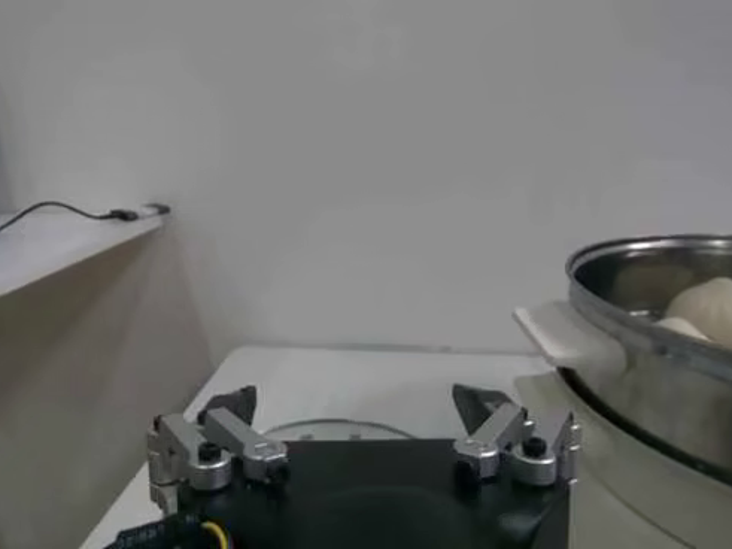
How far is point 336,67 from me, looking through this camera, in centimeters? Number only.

66.1

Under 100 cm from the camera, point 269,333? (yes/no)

yes

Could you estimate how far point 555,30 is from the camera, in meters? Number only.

0.625

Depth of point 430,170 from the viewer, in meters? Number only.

0.682

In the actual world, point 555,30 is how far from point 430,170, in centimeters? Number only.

22.2

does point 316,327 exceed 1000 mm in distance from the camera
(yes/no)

no

